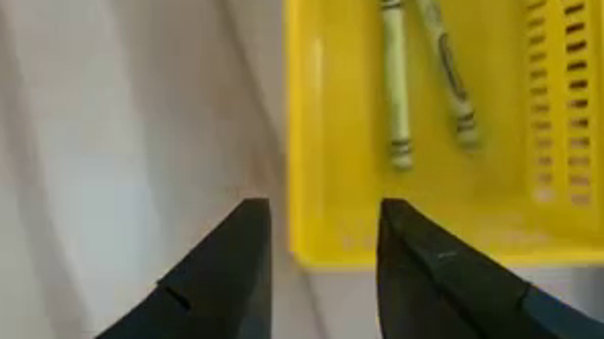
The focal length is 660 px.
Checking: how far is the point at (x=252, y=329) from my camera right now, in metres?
The point at (x=252, y=329) sits about 0.073 metres away.

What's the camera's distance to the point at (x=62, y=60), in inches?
Depth: 10.9 inches.

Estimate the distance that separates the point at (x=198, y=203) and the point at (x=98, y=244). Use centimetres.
About 4.6 centimetres.

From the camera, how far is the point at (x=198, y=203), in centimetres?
Approximately 28.2 centimetres.

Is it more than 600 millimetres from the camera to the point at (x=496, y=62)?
No.

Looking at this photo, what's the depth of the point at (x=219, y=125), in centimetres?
About 28.1 centimetres.

